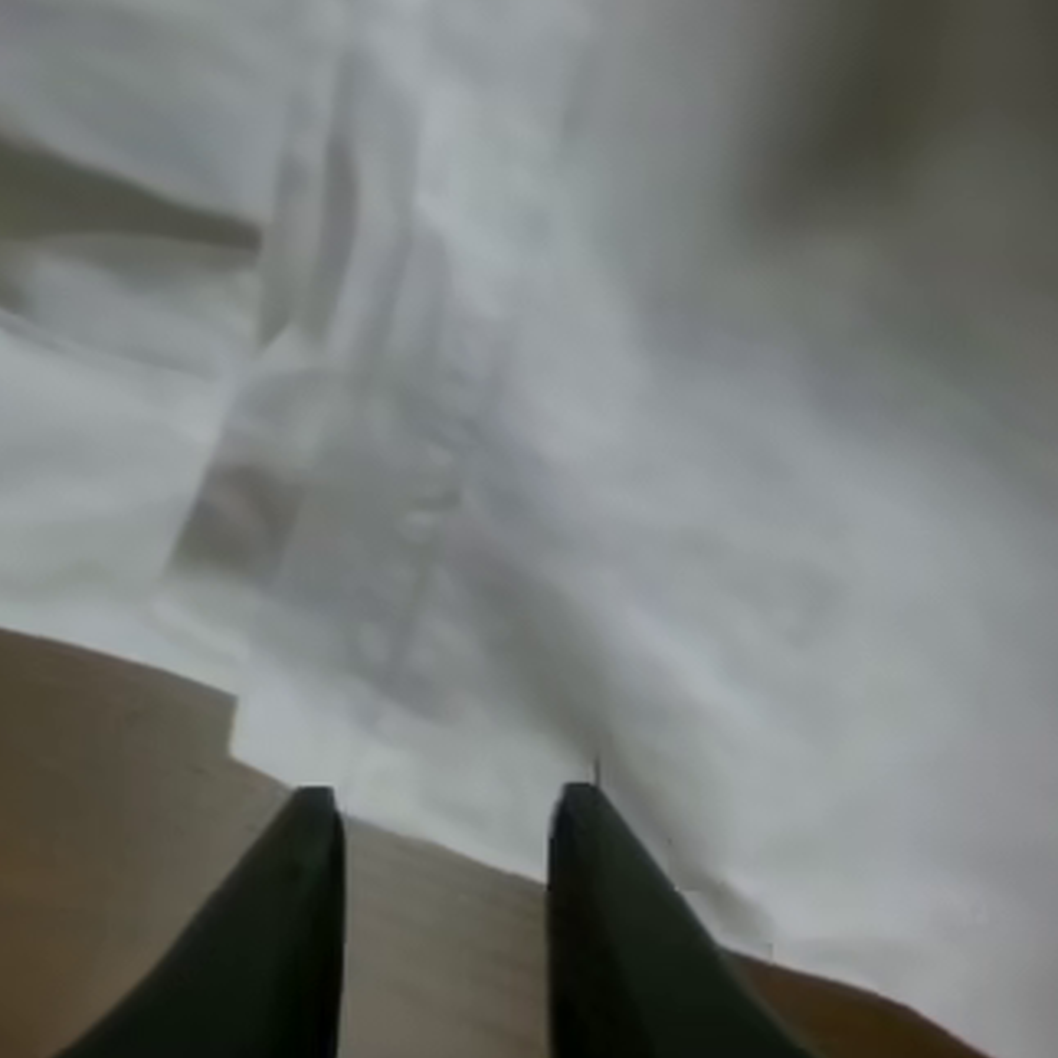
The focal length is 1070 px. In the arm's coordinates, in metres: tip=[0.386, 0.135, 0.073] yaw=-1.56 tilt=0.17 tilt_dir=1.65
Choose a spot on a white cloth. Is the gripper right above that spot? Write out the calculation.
White cloth: at (810, 434)
Going straight down, the gripper lands at: (544, 457)
Error right in the image: about 0.042 m
Error up in the image: about 0.007 m
Image right, in the arm's axes = (cos(yaw), sin(yaw)) = (cos(-1.56), sin(-1.56)) = (0.011, -1.000)
Image up, in the arm's axes = (-sin(yaw), cos(yaw)) = (1.000, 0.011)
Move = error right * image right + error up * image up = 0.042 * (0.011, -1.000) + 0.007 * (1.000, 0.011) = (0.007, -0.042) m
New position = tip + move = (0.386, 0.135) + (0.007, -0.042) = (0.393, 0.093) m
Length of the move = sqrt(0.007^2 + (-0.042)^2) = 0.043 m
Lined up (within 0.02 m)? 0.043 >= 0.02, so no
